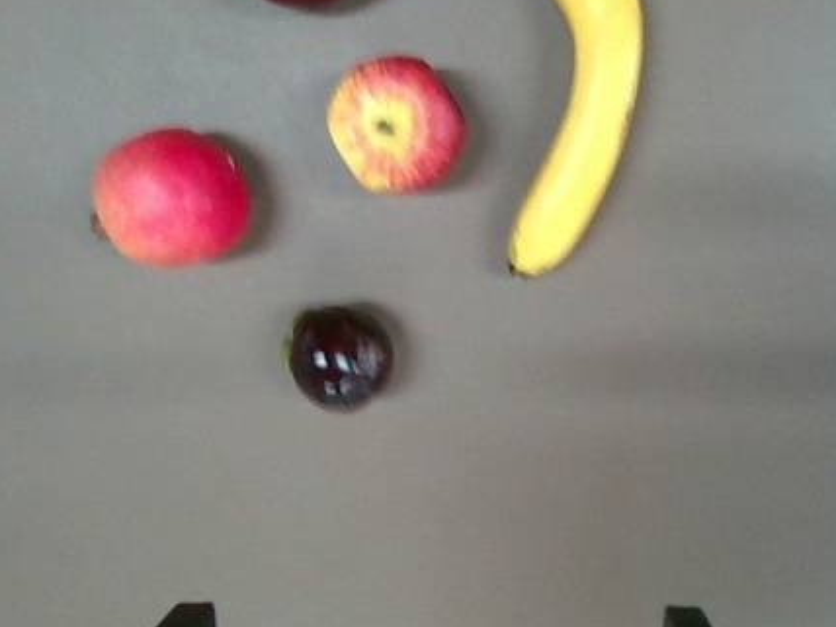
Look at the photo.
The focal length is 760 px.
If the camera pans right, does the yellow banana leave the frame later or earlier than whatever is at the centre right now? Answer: later
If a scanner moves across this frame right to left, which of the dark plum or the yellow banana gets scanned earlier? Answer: the yellow banana
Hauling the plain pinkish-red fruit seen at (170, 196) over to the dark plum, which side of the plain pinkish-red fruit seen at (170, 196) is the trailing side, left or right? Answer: left
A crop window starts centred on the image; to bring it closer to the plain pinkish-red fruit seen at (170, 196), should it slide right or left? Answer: left
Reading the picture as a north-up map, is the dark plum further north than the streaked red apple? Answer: no
